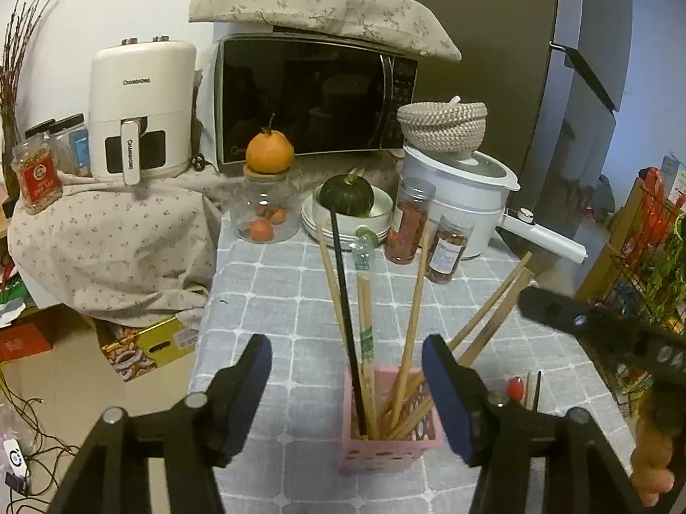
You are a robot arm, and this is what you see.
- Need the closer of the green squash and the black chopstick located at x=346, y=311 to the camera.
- the black chopstick
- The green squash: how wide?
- around 9.7 cm
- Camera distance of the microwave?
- around 53.2 cm
